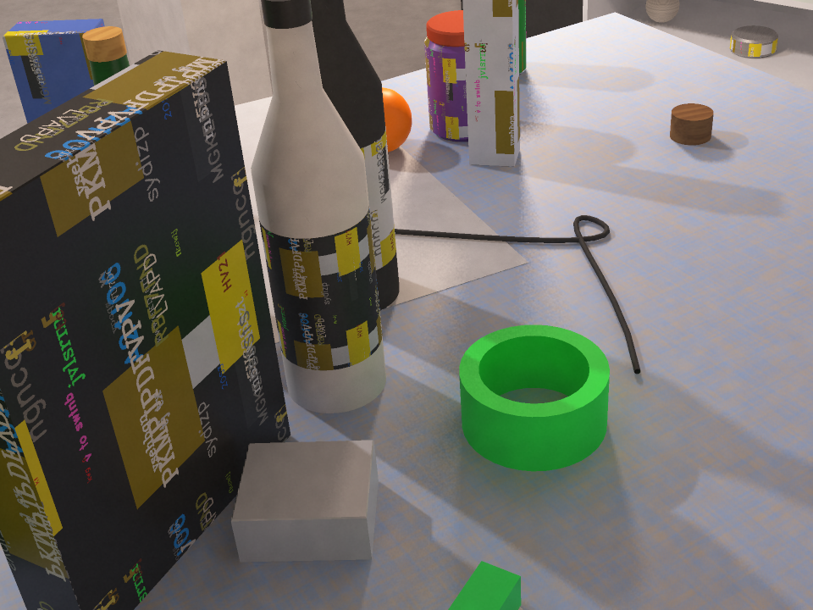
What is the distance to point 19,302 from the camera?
1.697ft

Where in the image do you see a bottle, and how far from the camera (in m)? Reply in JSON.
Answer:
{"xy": [316, 228], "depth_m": 0.706}

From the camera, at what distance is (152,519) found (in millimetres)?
651

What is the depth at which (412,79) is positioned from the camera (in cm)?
130.0

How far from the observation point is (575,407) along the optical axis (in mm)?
708

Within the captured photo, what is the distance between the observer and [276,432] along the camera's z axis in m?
0.758

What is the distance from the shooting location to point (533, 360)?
78.8 centimetres

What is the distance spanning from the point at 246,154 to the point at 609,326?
1.585 feet

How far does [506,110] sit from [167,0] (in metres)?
1.616

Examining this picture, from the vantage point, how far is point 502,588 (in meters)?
0.595

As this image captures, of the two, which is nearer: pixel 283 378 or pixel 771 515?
pixel 771 515

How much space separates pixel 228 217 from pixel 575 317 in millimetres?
336

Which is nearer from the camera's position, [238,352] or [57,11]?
[238,352]

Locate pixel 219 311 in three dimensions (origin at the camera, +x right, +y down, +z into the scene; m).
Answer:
(-0.115, 0.004, 0.665)

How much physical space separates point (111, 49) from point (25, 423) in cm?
37.9

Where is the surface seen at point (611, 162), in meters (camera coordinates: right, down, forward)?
(0.207, -0.144, 1.089)

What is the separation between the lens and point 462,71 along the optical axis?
1099mm

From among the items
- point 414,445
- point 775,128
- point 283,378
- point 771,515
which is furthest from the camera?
point 775,128
